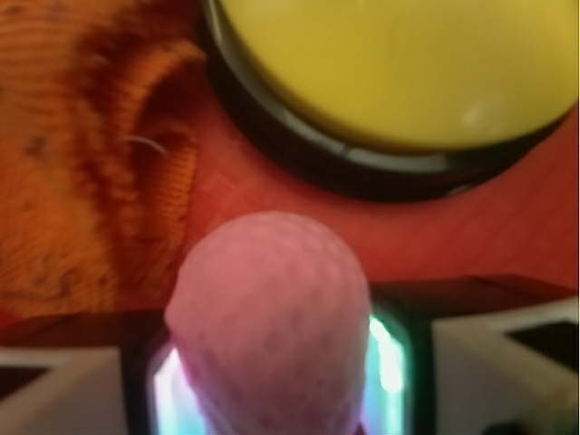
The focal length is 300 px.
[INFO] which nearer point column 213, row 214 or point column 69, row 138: point column 69, row 138
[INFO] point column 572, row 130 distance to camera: 71 mm
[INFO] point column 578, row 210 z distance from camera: 72 mm
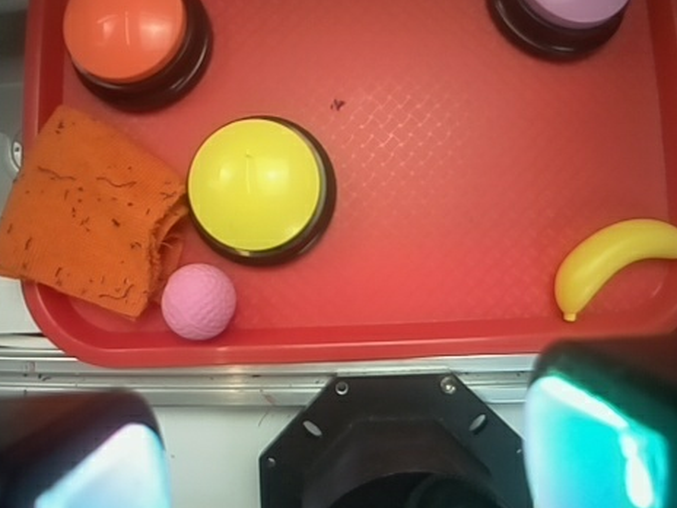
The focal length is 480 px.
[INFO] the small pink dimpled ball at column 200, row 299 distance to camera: 254 mm
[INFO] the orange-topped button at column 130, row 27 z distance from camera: 256 mm
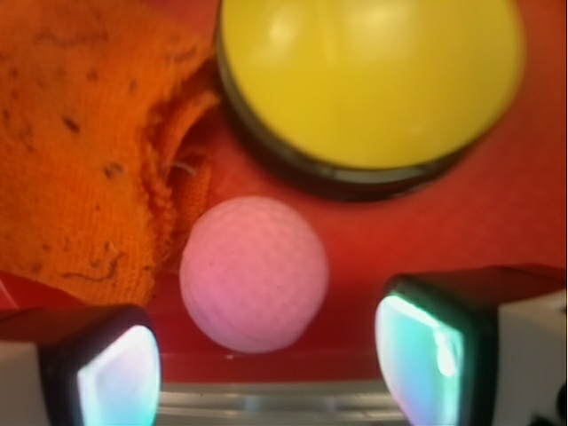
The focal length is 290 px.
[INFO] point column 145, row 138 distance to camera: 66 mm
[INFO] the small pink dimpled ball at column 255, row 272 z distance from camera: 69 mm
